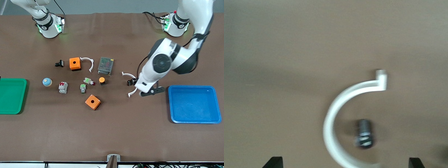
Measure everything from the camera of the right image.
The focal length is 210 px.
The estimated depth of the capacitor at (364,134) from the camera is thirty-one centimetres.
